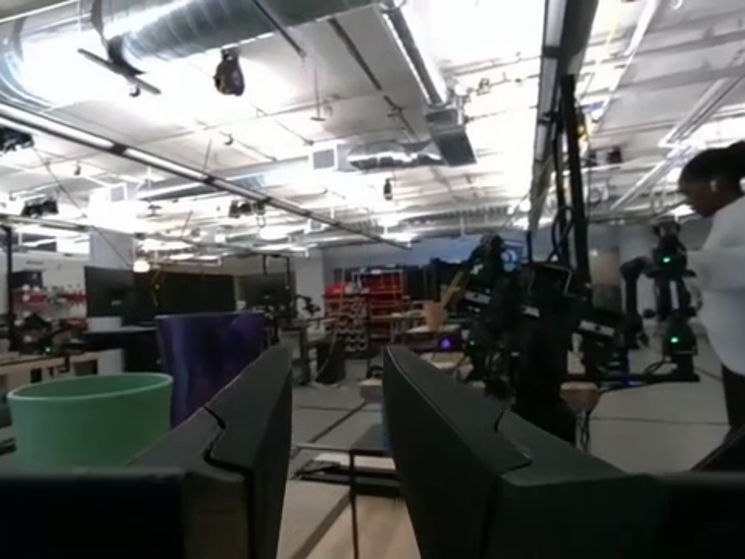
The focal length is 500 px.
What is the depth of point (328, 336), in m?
5.531
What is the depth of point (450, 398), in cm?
7.9
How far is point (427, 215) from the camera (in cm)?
563.4
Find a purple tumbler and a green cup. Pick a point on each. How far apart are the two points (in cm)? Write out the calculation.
Purple tumbler: at (211, 342), depth ≈ 39.0 cm
Green cup: at (90, 420), depth ≈ 24.3 cm
Offset across the image ≈ 3.9 cm
Depth offset = 39.0 - 24.3 = 14.7 cm
Total distance = √(offset across the image² + depth offset²) = √(3.9² + 14.7²) = 15.2 cm
